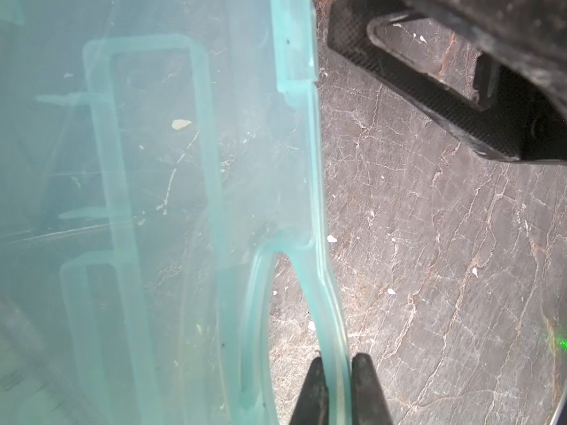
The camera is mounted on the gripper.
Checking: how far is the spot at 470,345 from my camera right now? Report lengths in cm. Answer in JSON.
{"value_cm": 22.5}
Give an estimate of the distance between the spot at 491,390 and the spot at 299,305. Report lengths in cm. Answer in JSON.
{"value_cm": 17.8}
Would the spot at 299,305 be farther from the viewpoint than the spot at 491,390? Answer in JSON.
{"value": false}
